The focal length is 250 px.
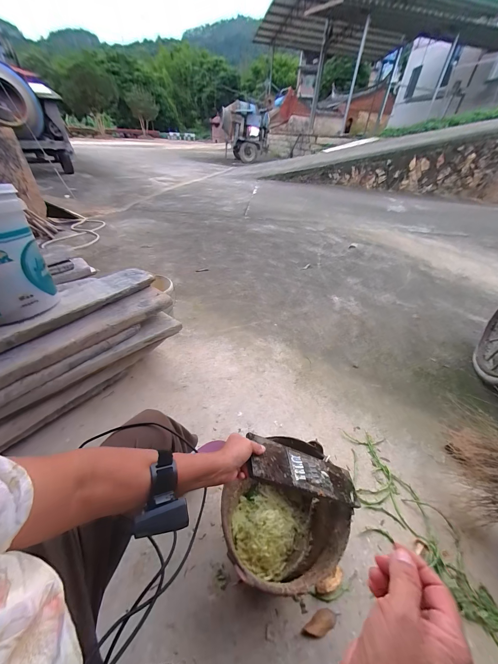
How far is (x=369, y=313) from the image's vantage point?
5.614ft

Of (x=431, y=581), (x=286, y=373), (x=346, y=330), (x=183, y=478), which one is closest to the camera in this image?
(x=431, y=581)

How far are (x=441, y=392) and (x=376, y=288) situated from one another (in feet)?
3.388

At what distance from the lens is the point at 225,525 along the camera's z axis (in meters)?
0.565

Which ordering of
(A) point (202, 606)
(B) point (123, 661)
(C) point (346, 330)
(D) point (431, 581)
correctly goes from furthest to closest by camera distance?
1. (C) point (346, 330)
2. (A) point (202, 606)
3. (B) point (123, 661)
4. (D) point (431, 581)

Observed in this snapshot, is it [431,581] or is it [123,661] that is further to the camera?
[123,661]

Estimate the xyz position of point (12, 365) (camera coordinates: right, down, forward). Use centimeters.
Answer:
(-66.8, 9.4, 70.0)

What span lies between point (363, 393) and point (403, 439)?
0.237 m

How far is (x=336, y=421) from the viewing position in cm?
105.2

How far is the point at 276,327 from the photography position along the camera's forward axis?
5.016ft

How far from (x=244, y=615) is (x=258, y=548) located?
5.95 inches

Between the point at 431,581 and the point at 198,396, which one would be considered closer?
the point at 431,581

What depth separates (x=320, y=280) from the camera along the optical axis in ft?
6.635

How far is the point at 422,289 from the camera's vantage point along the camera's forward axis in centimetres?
201.8

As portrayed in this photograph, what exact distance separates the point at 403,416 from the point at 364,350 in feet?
1.367

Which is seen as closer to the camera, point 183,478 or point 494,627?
point 183,478

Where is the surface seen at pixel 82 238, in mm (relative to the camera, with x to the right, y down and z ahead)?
(-1566, -881, 2327)

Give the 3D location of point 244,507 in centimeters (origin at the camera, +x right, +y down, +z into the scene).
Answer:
(-1.4, 52.8, 74.4)

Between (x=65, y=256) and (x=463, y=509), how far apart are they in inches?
67.85

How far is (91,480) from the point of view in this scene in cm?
29.6

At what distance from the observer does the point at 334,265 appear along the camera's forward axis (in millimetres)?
2262

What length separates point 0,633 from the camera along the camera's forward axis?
0.519ft

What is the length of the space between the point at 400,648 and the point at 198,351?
1.192m
